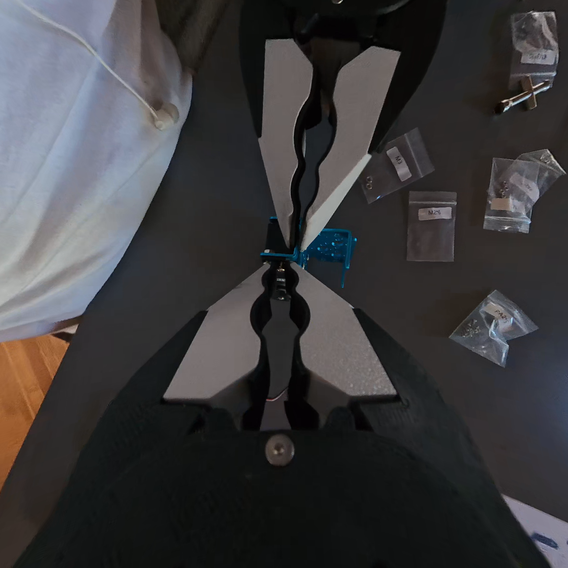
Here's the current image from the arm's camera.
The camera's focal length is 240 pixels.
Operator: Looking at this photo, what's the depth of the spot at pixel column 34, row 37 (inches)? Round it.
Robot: Approx. 5 in
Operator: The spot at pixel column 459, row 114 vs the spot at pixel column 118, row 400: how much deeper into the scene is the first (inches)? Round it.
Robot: Approx. 6 in
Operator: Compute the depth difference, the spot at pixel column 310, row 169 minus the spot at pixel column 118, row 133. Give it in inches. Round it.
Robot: Approx. 2 in
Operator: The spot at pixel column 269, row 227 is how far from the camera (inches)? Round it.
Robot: Approx. 6 in
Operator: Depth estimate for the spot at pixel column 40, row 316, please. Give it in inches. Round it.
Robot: Approx. 7 in
